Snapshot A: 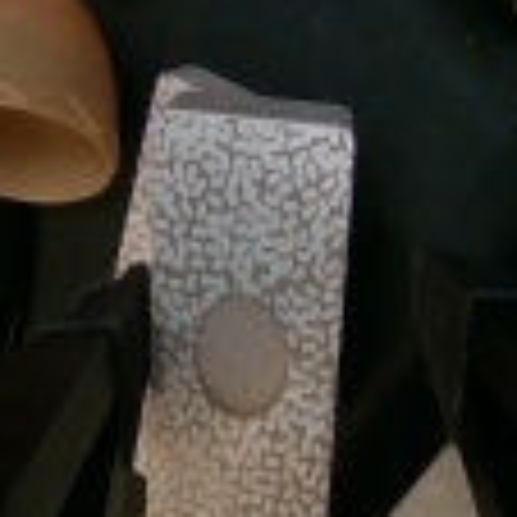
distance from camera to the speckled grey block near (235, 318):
141 mm
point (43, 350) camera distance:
107 mm
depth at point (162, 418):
146 mm
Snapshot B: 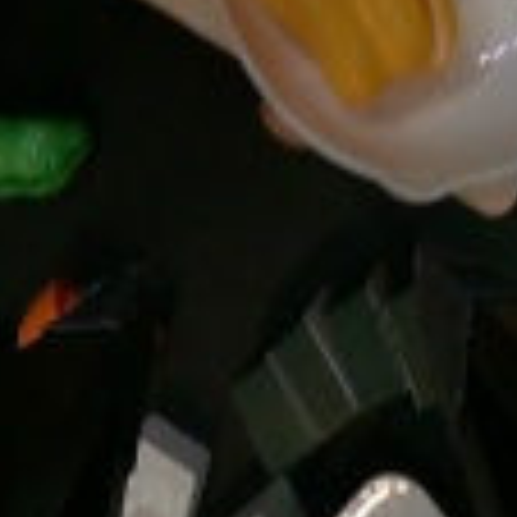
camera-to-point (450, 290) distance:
126 mm
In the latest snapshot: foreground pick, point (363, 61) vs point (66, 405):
Point (66, 405)
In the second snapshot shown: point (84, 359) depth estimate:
105 mm
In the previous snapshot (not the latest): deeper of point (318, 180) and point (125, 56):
Point (125, 56)
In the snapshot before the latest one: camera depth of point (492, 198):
160 mm
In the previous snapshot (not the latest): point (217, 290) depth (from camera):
141 mm
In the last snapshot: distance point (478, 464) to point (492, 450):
3 mm
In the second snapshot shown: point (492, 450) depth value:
120 mm
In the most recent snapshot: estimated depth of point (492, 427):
122 mm
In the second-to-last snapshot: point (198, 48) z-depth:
168 mm
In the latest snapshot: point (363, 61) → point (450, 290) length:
66 mm
